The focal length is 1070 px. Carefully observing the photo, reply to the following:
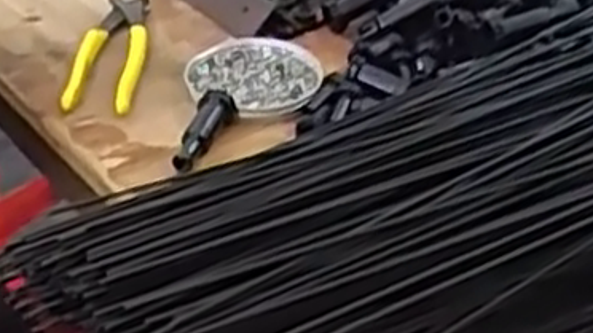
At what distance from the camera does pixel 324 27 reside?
0.79 metres

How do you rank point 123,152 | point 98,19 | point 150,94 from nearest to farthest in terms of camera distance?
point 123,152
point 150,94
point 98,19

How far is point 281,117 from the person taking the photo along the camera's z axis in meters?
0.68

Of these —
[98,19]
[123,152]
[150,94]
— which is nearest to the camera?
[123,152]

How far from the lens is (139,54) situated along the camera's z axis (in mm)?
756

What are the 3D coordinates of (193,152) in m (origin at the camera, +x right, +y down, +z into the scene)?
(-0.063, -0.009, 0.648)

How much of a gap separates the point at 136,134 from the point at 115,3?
0.17 metres

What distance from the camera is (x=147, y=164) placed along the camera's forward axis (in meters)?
0.65

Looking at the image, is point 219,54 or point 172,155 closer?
point 172,155

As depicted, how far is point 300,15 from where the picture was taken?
0.80 meters

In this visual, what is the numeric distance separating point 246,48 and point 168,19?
4.09 inches

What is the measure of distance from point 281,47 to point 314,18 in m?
0.06

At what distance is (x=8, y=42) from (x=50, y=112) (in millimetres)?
113

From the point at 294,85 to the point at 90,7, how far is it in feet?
0.67

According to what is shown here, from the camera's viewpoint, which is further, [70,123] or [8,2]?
[8,2]

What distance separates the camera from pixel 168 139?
2.169 ft

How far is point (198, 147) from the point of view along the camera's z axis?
65.0cm

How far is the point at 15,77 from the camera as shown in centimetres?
72.6

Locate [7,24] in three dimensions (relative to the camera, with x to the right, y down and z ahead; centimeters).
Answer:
(-22.0, -10.8, 80.1)

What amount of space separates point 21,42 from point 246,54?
17.0cm

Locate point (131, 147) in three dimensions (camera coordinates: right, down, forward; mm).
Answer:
(-102, -12, 655)

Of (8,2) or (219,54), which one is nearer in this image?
(219,54)

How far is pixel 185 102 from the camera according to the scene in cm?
70.5
